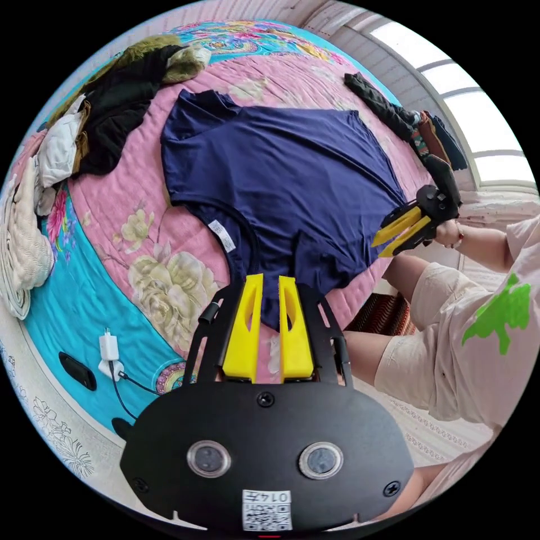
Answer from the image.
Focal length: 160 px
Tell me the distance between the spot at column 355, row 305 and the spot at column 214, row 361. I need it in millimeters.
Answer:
440 millimeters
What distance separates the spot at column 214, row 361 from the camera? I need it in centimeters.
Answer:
6.2 centimeters
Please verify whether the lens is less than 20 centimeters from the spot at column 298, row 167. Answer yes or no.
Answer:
no
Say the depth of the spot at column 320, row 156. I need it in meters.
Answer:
0.314 meters
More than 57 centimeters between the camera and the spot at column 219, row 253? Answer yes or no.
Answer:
no
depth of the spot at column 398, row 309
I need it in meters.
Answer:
0.634 meters
